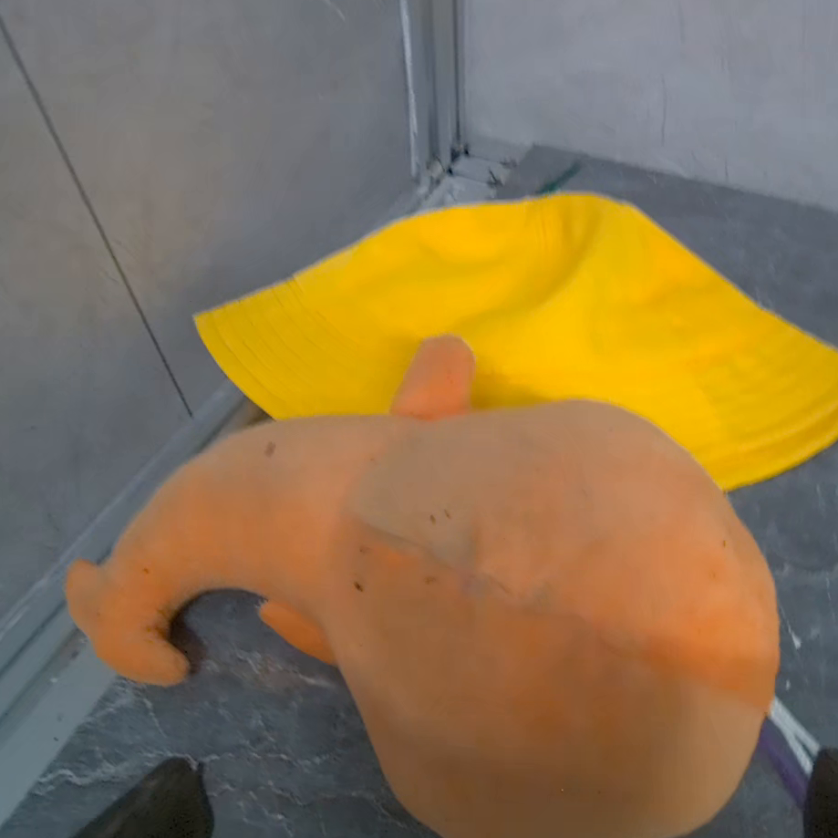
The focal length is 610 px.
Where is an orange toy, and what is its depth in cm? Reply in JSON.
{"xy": [529, 609], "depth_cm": 13.0}
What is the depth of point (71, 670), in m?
0.209
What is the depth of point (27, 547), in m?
0.251
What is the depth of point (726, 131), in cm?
40.3
